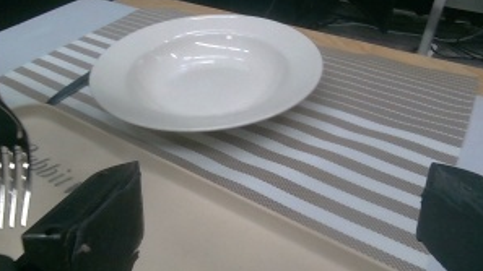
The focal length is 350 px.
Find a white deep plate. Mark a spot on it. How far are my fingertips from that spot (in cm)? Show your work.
Where the fingertips would meet: at (272, 184), depth ≈ 11.2 cm
White deep plate: at (205, 72), depth ≈ 37.1 cm
Forward = object depth − fingertip depth = 37.1 − 11.2 = 25.9 cm
Right of the fingertips ≈ -5.0 cm
Down from the fingertips ≈ -10.3 cm
Total distance = √(forward² + right² + down²) = √(25.9² + (-5.0)² + (-10.3)²) = 28.3 cm
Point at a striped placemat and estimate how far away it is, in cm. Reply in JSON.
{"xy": [327, 163], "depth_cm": 27.7}
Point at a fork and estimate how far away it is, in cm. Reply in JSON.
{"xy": [0, 130], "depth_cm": 17.7}
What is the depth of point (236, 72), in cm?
36.6
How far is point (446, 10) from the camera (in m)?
1.78
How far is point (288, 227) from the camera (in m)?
0.22
